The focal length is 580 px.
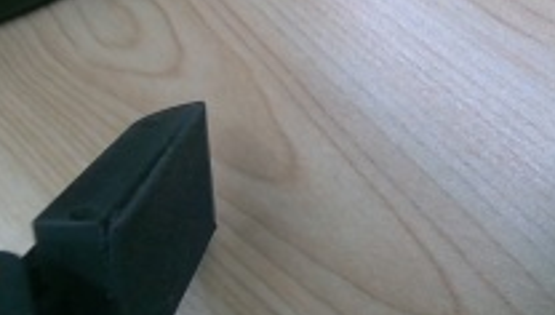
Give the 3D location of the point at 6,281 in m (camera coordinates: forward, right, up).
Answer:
(0.063, -0.026, -0.012)

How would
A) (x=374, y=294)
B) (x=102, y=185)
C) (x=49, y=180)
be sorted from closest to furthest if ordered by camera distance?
(x=102, y=185), (x=374, y=294), (x=49, y=180)

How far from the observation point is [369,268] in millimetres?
105

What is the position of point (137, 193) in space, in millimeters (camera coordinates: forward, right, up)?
(70, -16, -4)

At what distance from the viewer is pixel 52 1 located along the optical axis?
5.72 inches

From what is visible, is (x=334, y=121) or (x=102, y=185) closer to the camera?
(x=102, y=185)

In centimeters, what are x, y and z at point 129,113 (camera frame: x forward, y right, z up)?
(12.8, -3.1, 1.0)

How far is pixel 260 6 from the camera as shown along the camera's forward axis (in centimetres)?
13.4

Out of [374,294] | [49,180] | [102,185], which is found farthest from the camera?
[49,180]

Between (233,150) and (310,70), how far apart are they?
0.024 metres

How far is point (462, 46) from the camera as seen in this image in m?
0.119

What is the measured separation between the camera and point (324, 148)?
0.116 m

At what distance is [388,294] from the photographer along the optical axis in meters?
0.102

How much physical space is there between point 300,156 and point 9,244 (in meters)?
0.057

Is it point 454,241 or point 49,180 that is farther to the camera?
point 49,180

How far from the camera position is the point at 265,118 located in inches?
4.78

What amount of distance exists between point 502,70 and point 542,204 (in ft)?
0.097

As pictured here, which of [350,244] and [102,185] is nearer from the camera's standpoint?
[102,185]

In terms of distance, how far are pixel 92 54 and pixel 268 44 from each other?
1.58 inches

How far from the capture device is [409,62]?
0.394 ft

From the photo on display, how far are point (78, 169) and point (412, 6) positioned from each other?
0.078 m

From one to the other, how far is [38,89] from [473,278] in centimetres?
10.0

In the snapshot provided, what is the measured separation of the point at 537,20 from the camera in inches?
4.66
